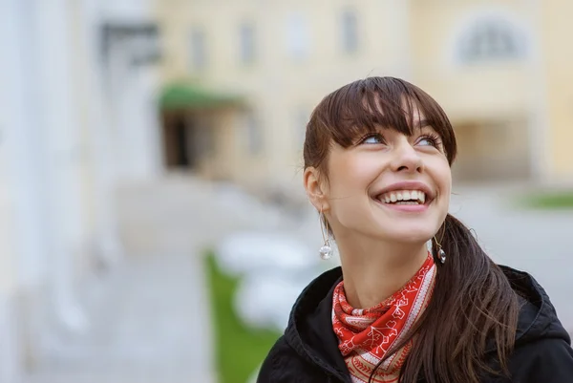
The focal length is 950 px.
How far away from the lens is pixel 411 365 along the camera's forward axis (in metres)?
1.73

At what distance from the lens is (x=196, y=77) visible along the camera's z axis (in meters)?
32.0

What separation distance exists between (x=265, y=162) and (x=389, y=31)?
603cm

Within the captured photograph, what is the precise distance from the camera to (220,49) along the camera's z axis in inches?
1257

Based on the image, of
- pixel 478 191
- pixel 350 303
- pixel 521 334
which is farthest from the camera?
pixel 478 191

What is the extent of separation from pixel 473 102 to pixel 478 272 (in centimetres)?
3109

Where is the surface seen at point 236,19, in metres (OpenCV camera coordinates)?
(-1.68, -5.77, 31.88)

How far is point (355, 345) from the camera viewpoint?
5.89ft

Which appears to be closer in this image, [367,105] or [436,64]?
[367,105]

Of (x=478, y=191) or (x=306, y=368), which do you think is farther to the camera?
(x=478, y=191)

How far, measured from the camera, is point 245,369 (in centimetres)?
721

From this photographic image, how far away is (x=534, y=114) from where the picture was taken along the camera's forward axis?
105 ft

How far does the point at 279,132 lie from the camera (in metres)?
31.9

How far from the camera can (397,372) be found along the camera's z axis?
178 centimetres

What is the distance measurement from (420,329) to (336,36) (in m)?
30.5

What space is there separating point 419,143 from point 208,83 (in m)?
30.5

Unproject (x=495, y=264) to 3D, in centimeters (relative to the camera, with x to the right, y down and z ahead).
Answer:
(41, 14, 185)

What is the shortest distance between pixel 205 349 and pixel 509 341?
655cm

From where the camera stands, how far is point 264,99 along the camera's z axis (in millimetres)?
32156

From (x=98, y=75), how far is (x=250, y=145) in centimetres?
1660

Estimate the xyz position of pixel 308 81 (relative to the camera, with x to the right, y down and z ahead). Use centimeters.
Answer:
(75, -369, 3192)

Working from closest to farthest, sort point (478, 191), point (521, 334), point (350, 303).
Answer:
point (521, 334) < point (350, 303) < point (478, 191)
